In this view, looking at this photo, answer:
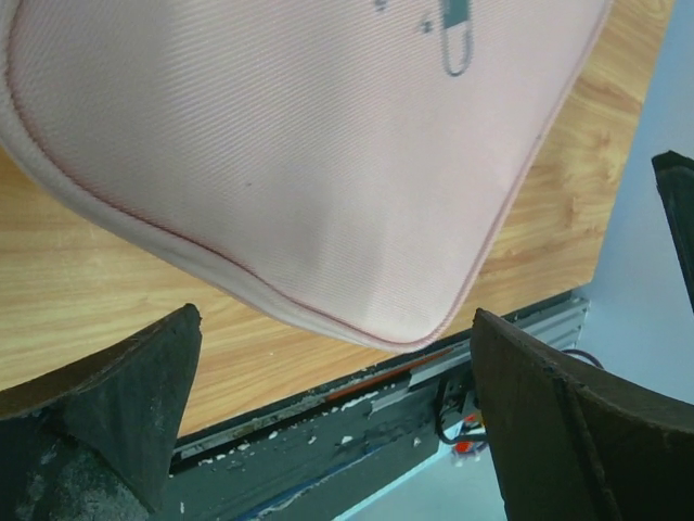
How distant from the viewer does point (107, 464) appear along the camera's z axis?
87 mm

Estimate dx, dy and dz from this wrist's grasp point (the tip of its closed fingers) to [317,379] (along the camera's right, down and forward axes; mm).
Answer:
(-18, 67, 190)

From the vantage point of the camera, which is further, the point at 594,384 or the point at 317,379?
the point at 317,379

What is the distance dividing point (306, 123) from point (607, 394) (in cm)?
11.3

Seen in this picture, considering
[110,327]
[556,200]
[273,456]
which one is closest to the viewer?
[110,327]

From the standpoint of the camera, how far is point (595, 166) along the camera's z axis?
0.59 m

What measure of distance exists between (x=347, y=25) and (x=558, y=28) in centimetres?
14.1

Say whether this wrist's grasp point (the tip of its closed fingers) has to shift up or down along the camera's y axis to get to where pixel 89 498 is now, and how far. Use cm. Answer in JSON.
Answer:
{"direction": "down", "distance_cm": 2.3}

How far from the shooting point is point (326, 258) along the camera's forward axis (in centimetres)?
17.7

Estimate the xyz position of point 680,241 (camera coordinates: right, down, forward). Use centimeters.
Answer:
(17.7, -1.0, 25.0)

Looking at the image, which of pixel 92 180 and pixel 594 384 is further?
pixel 92 180

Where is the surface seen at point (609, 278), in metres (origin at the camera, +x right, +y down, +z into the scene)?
(0.407, 0.028, 0.729)

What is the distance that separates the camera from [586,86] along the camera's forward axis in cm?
51.0

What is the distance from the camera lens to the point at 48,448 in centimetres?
6.9

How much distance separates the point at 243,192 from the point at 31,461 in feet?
0.31

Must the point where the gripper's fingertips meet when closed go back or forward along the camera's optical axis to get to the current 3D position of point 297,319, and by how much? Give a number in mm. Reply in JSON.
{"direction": "forward", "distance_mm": 27}

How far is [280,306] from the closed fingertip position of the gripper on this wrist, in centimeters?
2.6

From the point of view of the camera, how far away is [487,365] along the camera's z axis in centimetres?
13.3

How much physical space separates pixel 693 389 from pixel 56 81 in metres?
0.83

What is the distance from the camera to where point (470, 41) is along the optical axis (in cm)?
19.3

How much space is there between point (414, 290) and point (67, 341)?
0.16m

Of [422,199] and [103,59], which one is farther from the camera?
[422,199]

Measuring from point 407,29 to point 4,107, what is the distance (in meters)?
0.13

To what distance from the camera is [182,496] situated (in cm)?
28.4

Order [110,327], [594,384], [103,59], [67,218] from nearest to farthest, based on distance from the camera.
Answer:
[594,384]
[103,59]
[67,218]
[110,327]

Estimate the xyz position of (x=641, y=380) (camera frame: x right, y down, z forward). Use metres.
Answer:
(0.452, 0.184, 0.720)

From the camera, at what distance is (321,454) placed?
0.37 meters
